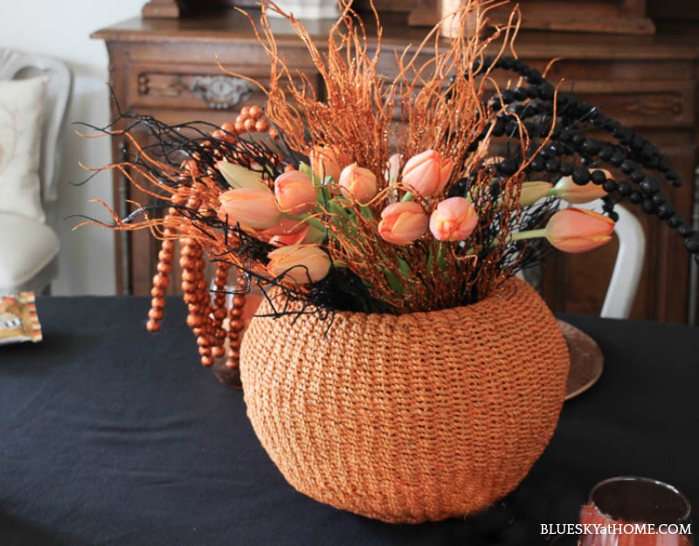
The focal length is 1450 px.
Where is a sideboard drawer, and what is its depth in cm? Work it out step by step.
Location: (198, 86)
Edge pixels: (128, 89), (317, 84)
Apparent span = √((317 - 128)² + (89 - 84)²) = 189 px
Physical span ≈ 38.1 cm
Depth = focal length × physical span / apparent span = 1450 × 38.1 / 189 = 292.3 cm
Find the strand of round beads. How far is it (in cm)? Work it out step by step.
Location: (219, 309)
Edge pixels: (217, 357), (222, 262)
Apparent span = √((222 - 217)² + (357 - 262)²) = 95 px
Physical span ≈ 10.5 cm
Depth = focal length × physical span / apparent span = 1450 × 10.5 / 95 = 160.3 cm
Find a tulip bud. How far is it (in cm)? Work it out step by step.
Location: (578, 230)
Edge pixels: (544, 231), (613, 229)
Apparent span = √((613 - 544)² + (231 - 229)²) = 69 px
Physical span ≈ 6.5 cm
Depth = focal length × physical span / apparent span = 1450 × 6.5 / 69 = 136.6 cm
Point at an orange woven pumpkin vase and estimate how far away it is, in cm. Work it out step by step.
Location: (408, 402)
Edge pixels: (248, 415), (563, 391)
Apparent span = √((563 - 248)² + (415 - 391)²) = 316 px
Physical span ≈ 29.6 cm
Depth = focal length × physical span / apparent span = 1450 × 29.6 / 316 = 135.8 cm
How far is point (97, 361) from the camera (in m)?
1.80
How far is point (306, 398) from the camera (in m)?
1.35
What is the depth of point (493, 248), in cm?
138.9
